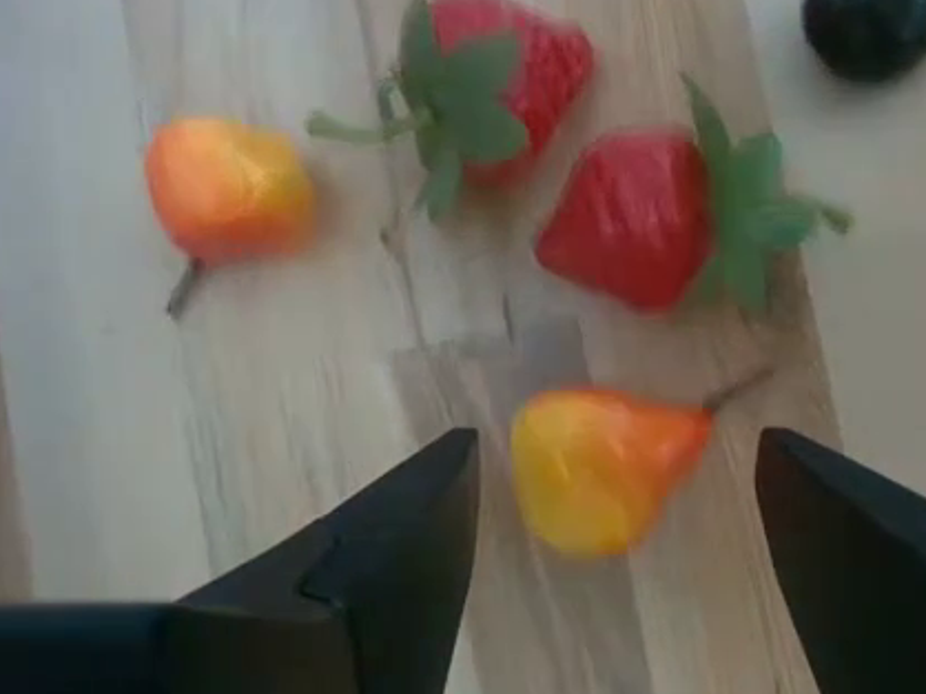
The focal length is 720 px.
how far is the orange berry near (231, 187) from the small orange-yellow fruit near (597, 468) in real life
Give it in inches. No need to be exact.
3 in
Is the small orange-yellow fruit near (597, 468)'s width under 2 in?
yep
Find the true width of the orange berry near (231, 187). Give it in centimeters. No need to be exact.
3 cm
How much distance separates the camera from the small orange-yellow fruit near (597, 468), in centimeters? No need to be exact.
11 cm
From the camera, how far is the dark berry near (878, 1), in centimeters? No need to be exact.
11 cm
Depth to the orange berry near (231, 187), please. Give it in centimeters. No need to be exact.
13 cm
